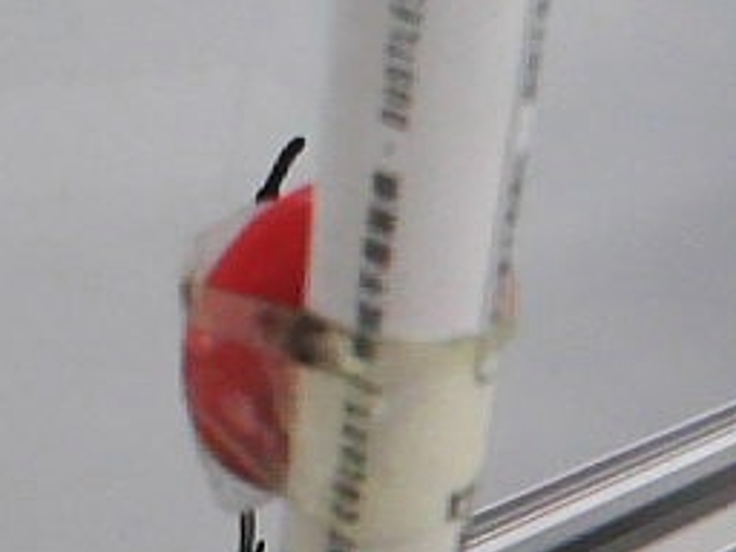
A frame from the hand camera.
Am I right that the spot at pixel x=56, y=73 is closer to the camera than the spot at pixel x=556, y=136, or not? Answer yes or no.
Answer: yes
Distance of the spot at pixel x=539, y=225 relative to the spot at pixel x=369, y=165?
Answer: 18.9 cm
please estimate depth for the spot at pixel x=401, y=38
Answer: 8.3 cm
Depth of the spot at pixel x=518, y=84 from the viewer?
Answer: 8.5 cm
